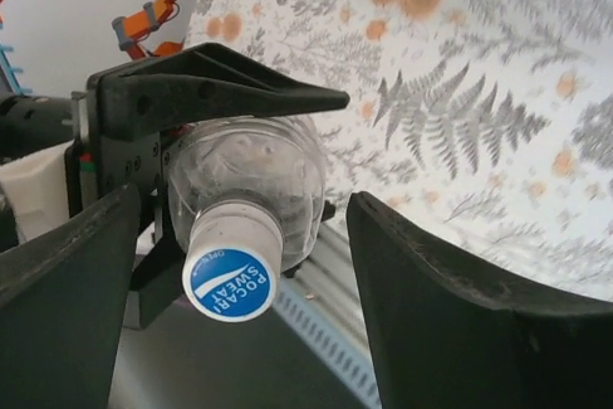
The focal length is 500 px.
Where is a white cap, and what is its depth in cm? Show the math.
Location: (230, 274)
Edges: (222, 320), (245, 202)
Span in pixels = sqrt((245 - 222)^2 + (320 - 202)^2) = 120 px
Real span: about 3.7 cm
Depth = focal length * real span / span in pixels = 500 * 3.7 / 120 = 15.4 cm
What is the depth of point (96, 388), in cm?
10.7
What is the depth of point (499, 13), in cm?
40.6
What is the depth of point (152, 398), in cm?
81.4
